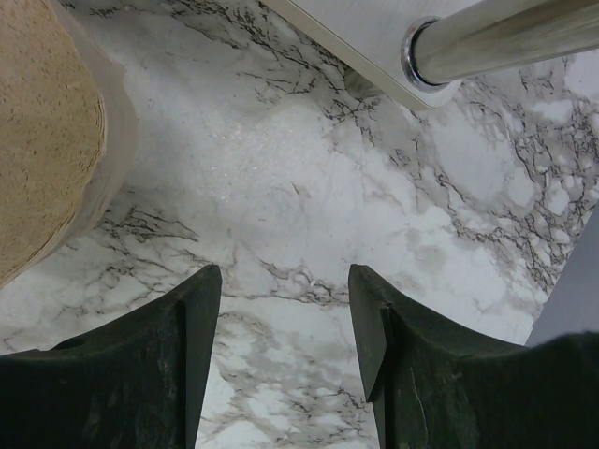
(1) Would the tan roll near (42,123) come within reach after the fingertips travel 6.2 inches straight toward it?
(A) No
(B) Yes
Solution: (B) Yes
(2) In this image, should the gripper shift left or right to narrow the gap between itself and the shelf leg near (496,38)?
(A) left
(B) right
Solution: (B) right
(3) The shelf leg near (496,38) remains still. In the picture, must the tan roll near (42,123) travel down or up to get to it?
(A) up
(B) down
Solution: (A) up
